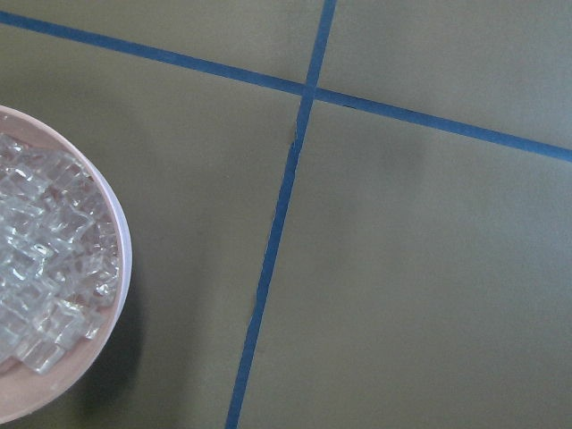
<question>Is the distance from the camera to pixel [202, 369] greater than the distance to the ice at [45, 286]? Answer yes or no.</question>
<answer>Yes</answer>
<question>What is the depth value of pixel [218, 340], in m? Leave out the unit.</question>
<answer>0.355</answer>
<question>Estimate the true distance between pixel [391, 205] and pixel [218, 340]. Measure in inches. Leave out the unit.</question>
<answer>7.5</answer>
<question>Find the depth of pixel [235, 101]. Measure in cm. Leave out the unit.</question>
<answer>35.2</answer>
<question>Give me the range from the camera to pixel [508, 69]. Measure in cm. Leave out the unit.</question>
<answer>36.2</answer>
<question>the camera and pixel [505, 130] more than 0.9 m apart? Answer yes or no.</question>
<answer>No</answer>
